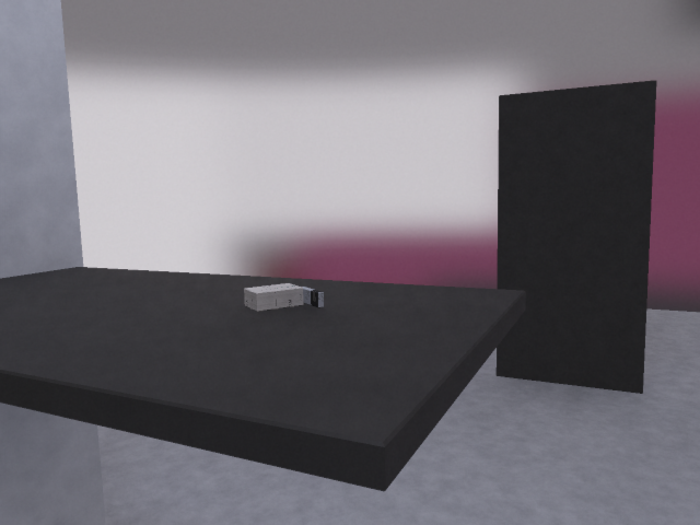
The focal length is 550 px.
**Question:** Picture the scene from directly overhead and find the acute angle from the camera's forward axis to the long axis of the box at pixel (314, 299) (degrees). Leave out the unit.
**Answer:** 32

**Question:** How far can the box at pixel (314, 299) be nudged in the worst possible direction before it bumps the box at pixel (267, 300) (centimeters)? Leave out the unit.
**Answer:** 0.6

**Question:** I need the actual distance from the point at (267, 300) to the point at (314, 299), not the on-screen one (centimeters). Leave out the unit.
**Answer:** 5.8

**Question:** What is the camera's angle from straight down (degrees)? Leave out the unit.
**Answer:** 83

